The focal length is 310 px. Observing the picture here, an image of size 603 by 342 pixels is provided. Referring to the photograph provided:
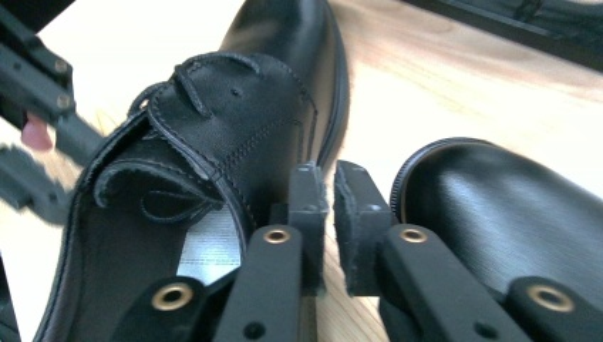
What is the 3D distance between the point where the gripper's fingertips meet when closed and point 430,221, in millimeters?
43

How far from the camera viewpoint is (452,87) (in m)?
0.187

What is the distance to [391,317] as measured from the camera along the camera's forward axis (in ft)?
0.220

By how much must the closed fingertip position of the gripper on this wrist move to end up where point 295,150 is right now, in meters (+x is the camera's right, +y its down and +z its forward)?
(-0.011, -0.017, 0.011)

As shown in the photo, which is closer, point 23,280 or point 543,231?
point 543,231

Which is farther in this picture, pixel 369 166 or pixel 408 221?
pixel 369 166

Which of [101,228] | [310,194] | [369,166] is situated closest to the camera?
[310,194]

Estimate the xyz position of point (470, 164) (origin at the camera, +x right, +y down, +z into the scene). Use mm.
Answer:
(67, -3, 121)

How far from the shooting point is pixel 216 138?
88 millimetres

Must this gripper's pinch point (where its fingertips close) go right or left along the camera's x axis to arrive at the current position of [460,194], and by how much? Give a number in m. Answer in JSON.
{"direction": "right", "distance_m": 0.052}

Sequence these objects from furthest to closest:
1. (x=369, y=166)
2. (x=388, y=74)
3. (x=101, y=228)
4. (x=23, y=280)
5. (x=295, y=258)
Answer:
1. (x=23, y=280)
2. (x=388, y=74)
3. (x=369, y=166)
4. (x=101, y=228)
5. (x=295, y=258)

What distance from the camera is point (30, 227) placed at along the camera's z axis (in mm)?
247

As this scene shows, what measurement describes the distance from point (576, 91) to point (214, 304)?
0.208 m

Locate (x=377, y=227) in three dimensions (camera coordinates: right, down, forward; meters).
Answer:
(0.019, 0.014, 0.077)

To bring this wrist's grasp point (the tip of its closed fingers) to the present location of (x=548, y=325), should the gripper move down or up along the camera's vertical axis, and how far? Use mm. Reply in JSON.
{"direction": "down", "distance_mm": 17}

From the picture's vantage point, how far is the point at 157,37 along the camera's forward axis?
12.00 inches

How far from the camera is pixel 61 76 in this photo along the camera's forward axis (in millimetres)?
158

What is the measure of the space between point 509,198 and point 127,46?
353 millimetres

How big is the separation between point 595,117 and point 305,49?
154 millimetres

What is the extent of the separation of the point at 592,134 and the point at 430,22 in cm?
11.8

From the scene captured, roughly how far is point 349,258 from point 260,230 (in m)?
0.026

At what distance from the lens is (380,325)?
0.481 feet

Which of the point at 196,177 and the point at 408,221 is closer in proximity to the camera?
the point at 196,177

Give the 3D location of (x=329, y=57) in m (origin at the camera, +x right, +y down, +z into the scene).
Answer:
(0.018, -0.069, 0.188)

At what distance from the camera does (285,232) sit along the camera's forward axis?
7.4 cm

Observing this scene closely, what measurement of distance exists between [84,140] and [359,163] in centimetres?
14.4

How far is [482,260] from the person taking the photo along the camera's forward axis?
10.1cm
